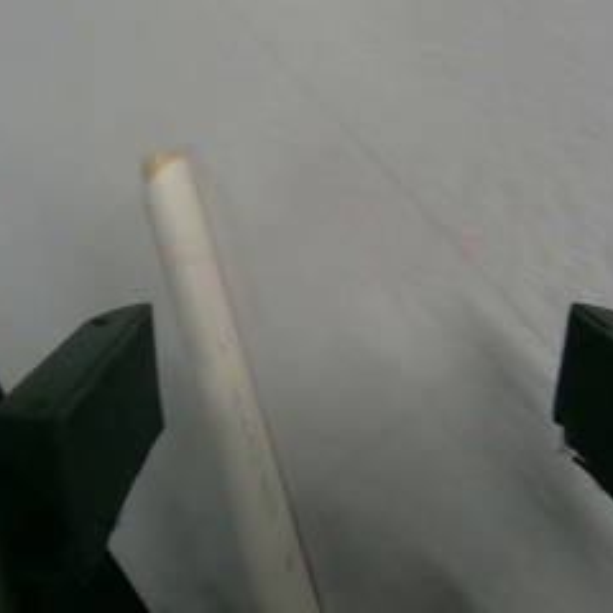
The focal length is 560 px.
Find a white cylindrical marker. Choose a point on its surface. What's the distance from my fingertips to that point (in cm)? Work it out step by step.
Where the fingertips would meet: at (351, 338), depth ~ 11.2 cm
White cylindrical marker: at (279, 583), depth ~ 12.0 cm
Ahead = object depth - fingertip depth = 12.0 - 11.2 = 0.8 cm
Right of the fingertips ~ -1.5 cm
Down from the fingertips ~ 5.4 cm
Distance = sqrt(ahead**2 + right**2 + down**2) = sqrt(0.8**2 + (-1.5)**2 + 5.4**2) = 5.7 cm
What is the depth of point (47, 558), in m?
0.065
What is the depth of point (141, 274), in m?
0.143
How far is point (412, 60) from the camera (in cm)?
13.7
